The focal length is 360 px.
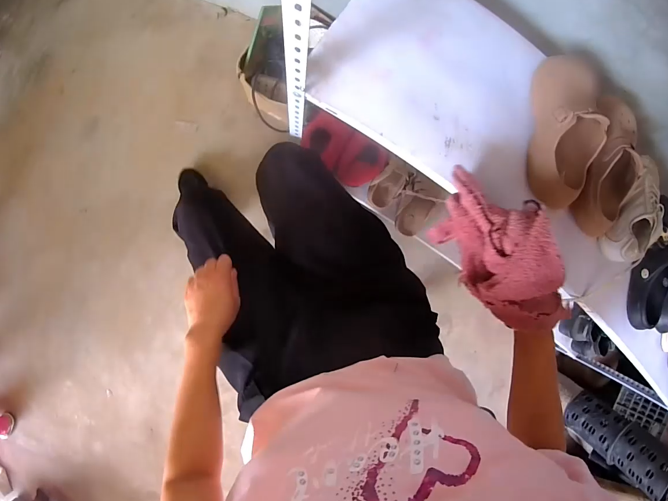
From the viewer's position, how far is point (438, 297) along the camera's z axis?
3.843 ft

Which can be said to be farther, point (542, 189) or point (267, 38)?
point (267, 38)

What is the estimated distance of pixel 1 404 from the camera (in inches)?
39.33

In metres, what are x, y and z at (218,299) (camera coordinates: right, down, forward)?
(-0.158, 0.066, 0.472)

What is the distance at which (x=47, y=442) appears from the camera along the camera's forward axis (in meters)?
1.031

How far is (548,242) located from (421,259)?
0.834 meters

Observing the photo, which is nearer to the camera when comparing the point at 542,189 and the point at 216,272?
the point at 542,189

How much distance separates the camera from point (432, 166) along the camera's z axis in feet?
1.442

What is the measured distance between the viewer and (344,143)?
841mm

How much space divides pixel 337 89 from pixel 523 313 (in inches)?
13.29

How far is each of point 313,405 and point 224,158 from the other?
909 millimetres

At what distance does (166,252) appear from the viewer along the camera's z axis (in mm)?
1089

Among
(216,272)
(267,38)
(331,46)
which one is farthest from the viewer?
(267,38)

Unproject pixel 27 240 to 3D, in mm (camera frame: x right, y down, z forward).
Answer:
(-1161, -69, 997)

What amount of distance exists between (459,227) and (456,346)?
0.937 metres

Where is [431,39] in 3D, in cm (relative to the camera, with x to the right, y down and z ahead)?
(14.0, -29.5, 42.4)

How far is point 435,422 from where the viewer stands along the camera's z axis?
0.253m

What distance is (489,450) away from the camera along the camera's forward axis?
219 mm

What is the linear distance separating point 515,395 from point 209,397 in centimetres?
37.9

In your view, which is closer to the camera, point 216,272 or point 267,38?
point 216,272

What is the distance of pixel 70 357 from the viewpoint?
1.051m

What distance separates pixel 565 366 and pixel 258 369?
4.109ft

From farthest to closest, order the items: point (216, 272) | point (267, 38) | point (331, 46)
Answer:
point (267, 38) → point (216, 272) → point (331, 46)
